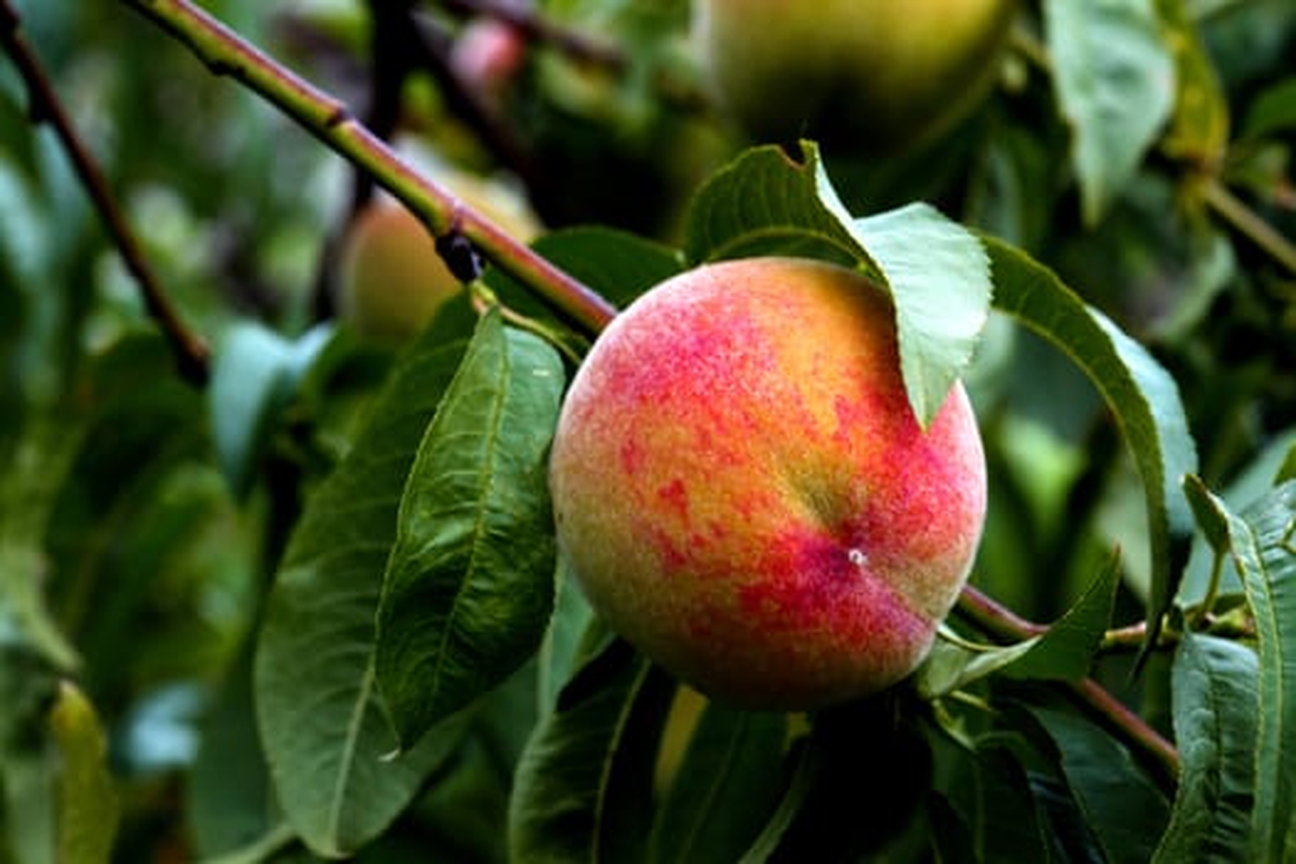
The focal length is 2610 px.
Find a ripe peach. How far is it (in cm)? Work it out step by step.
Pixel: (764, 485)
Endpoints: (660, 287), (872, 692)
Apparent span = sqrt((872 - 660)^2 + (692 - 287)^2) = 457 px
Actual span ≈ 7.0 cm
Depth = focal length * actual span / apparent span = 2610 * 7.0 / 457 = 40.0 cm
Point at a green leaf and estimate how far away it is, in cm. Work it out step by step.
Pixel: (470, 536)
Endpoints: (411, 744), (519, 334)
Apparent span = sqrt((519 - 411)^2 + (744 - 334)^2) = 424 px
Actual span ≈ 6.7 cm
Depth = focal length * actual span / apparent span = 2610 * 6.7 / 424 = 41.2 cm
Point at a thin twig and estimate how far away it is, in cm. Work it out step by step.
Pixel: (1080, 689)
Endpoints: (963, 588), (1178, 766)
Apparent span = sqrt((1178 - 963)^2 + (766 - 588)^2) = 279 px
Actual span ≈ 4.6 cm
Depth = focal length * actual span / apparent span = 2610 * 4.6 / 279 = 43.0 cm
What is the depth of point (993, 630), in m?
0.433
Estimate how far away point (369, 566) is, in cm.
49.0
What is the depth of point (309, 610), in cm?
49.7
